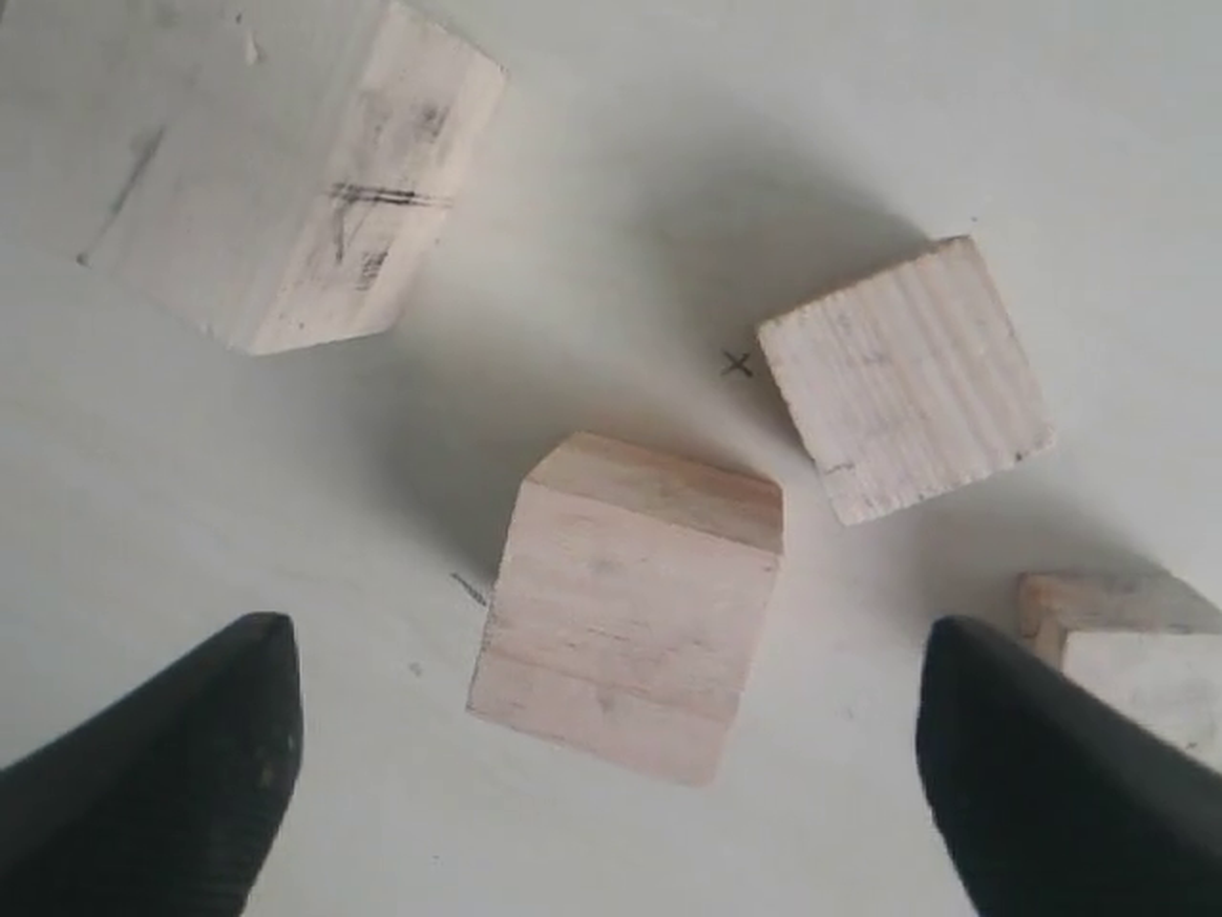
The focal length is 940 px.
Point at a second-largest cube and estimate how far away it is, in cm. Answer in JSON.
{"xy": [632, 602], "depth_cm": 21.0}
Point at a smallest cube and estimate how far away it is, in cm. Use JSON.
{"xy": [1127, 660], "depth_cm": 21.6}
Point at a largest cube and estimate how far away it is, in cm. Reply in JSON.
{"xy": [285, 170], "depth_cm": 19.3}
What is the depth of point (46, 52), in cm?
19.6
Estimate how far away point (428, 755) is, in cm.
29.9
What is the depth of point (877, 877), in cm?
27.6
